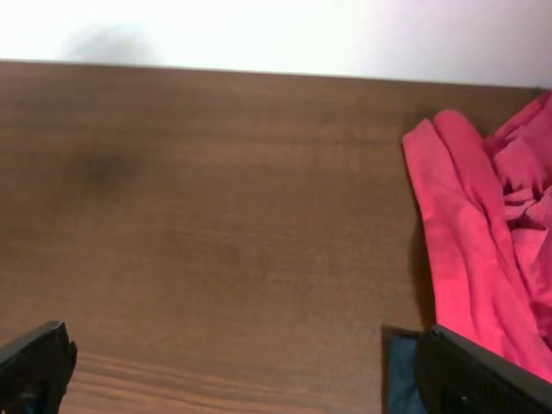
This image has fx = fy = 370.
Q1. Which way is the fabric seen at x=515, y=189 from the fingertips, left or right, and how far?
A1. Right: 29.7 cm.

Q2. how far do the fingers have to go forward to get to the fabric seen at x=515, y=189
A2. 30.7 cm.

